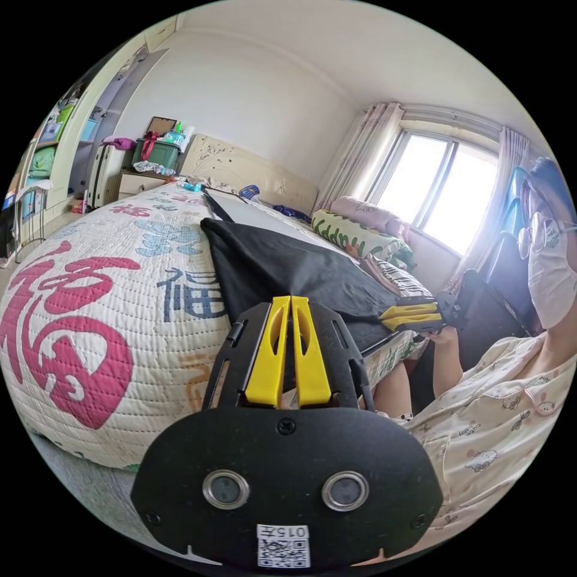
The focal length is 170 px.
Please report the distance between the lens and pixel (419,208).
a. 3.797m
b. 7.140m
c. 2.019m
c
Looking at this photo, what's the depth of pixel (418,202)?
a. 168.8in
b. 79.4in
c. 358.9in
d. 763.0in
b
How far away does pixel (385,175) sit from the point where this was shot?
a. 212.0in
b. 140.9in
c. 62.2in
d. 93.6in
d
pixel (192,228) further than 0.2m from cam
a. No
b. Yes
b
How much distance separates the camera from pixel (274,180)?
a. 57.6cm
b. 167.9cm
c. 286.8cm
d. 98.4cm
c
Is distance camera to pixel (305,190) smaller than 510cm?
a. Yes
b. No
a
